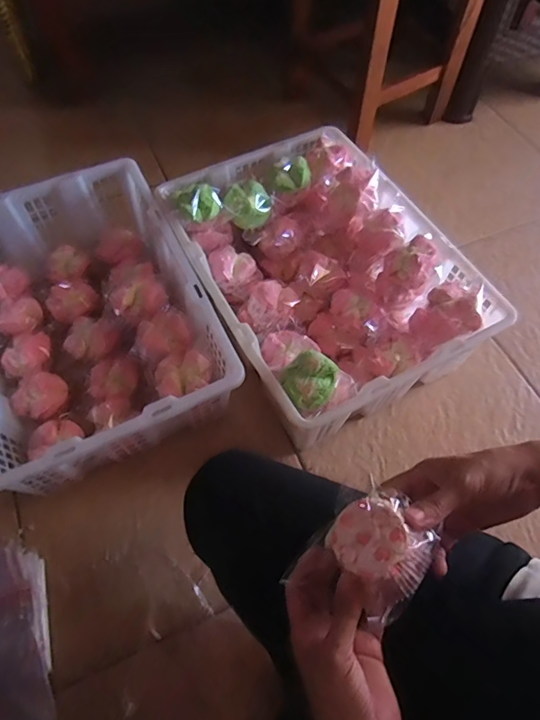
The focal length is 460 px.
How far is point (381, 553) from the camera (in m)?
0.327
